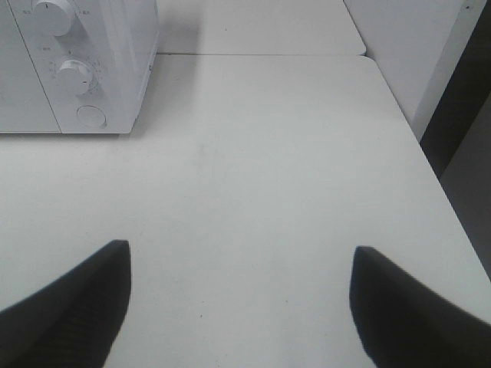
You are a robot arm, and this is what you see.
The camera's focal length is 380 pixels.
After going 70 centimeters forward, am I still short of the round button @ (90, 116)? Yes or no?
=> No.
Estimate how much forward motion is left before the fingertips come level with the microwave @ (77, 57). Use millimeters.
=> 357 millimeters in the pointing direction.
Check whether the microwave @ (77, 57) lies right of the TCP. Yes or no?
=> No.
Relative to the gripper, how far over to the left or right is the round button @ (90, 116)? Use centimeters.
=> 19.3 centimeters left or so.
